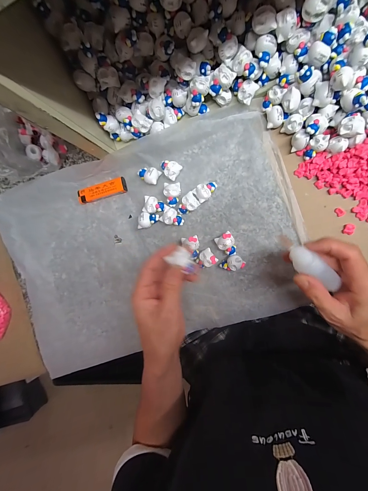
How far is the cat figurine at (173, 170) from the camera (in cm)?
32.3
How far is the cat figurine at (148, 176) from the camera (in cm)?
32.9
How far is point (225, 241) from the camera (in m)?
0.304
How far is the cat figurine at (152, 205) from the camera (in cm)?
33.2
